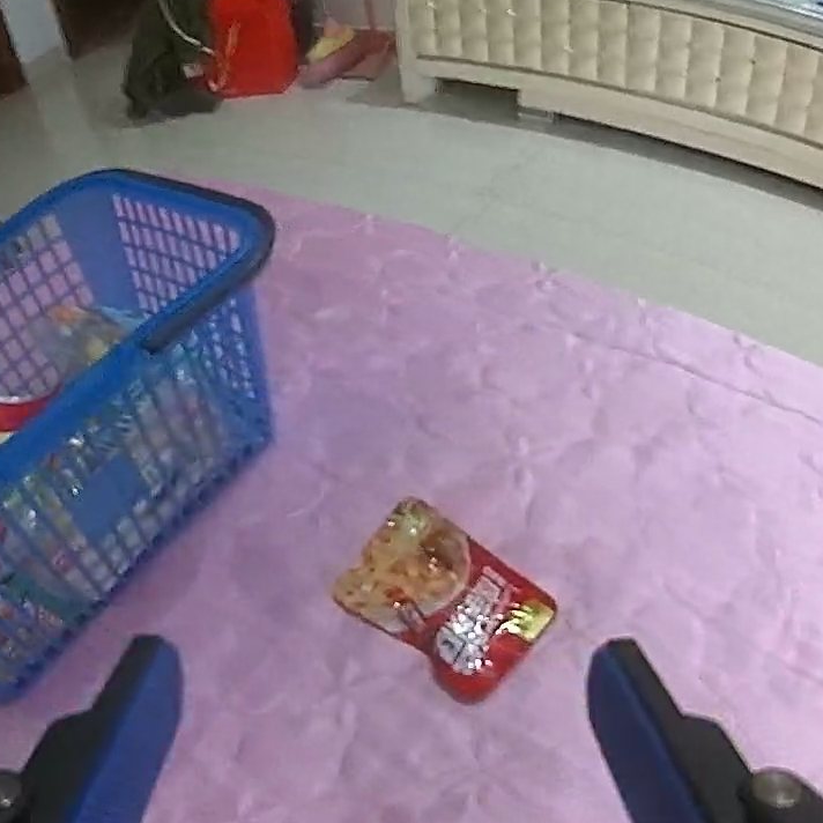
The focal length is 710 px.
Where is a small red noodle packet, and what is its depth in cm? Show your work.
Pixel: (421, 581)
Opposite edges: (408, 644), (485, 549)
Size in the image = sqrt((485 - 408)^2 + (644 - 549)^2) = 122 px
Actual size: about 4.8 cm
Distance from the camera = focal length * actual size / size in the image = 710 * 4.8 / 122 = 27.9 cm
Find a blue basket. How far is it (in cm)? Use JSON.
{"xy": [9, 565], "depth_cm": 22.6}
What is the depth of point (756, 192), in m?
1.088
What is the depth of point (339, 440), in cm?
32.3
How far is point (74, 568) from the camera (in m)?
0.255
